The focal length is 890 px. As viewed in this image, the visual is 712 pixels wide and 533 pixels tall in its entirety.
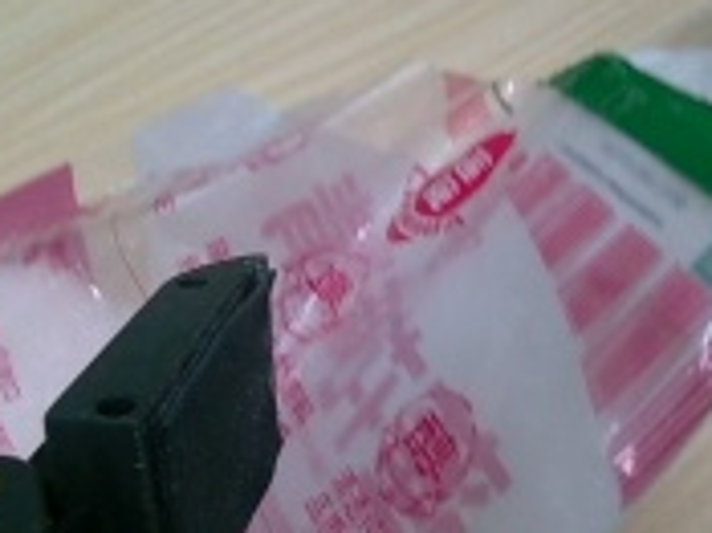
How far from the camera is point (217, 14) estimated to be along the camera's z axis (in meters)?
0.28

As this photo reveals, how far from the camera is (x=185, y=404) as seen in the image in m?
0.08

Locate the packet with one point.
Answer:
(392, 404)

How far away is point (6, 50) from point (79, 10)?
0.084 ft

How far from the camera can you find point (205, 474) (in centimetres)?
8.2

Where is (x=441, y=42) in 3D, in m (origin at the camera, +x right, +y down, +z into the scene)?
(0.027, -0.067, 0.271)

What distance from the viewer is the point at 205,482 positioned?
0.08m

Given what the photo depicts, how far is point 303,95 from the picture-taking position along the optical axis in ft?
0.85

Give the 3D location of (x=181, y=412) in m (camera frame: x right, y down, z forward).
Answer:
(-0.014, 0.012, 0.077)

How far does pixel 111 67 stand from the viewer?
0.27 m

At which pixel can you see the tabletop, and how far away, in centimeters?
[26, 2], 29.4 centimeters

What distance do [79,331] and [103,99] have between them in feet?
0.41

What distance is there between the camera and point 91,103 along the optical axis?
263 millimetres

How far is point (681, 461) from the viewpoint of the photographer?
0.594ft
